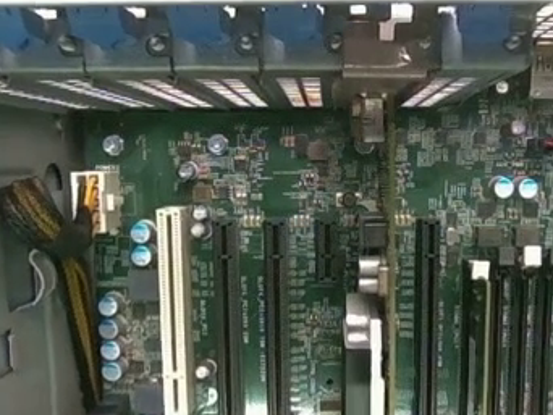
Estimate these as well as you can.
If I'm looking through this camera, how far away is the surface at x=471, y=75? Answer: About 15.4 centimeters.
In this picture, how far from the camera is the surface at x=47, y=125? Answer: About 24.6 centimeters.
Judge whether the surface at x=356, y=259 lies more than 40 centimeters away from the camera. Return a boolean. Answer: False
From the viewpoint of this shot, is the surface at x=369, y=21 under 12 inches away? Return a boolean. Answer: True
